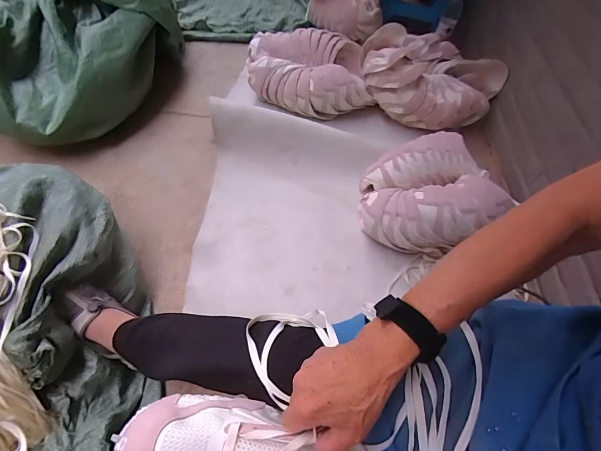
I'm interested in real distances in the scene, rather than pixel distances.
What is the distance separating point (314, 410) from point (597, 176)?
290 millimetres

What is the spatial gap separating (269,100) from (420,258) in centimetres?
71.1

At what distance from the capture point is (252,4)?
1.677 metres

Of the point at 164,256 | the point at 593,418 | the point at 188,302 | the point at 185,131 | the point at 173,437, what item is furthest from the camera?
the point at 185,131

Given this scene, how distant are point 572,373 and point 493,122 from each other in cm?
107.7

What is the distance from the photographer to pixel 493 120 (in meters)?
1.173

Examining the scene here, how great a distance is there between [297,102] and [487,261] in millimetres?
947

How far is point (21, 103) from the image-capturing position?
88.8 cm

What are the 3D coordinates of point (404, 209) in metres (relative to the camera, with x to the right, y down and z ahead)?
(0.230, -0.033, 0.754)

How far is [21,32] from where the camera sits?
3.043 feet

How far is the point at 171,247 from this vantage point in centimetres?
83.5

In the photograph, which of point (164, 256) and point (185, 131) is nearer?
point (164, 256)

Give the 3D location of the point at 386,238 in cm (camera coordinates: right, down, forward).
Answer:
(20.1, 3.1, 79.6)

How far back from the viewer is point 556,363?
31.7 cm

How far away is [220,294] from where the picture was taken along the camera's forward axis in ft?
2.419

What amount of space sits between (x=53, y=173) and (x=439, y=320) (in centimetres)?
75.1

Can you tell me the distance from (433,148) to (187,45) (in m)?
1.059

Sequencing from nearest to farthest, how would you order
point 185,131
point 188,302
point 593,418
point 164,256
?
point 593,418 < point 188,302 < point 164,256 < point 185,131

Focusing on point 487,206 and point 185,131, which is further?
point 185,131

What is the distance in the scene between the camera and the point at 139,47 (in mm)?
1037

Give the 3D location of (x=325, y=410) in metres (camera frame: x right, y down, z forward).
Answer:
(0.021, 0.155, 0.281)

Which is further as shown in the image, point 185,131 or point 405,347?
point 185,131

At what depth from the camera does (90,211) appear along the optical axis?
2.211 ft
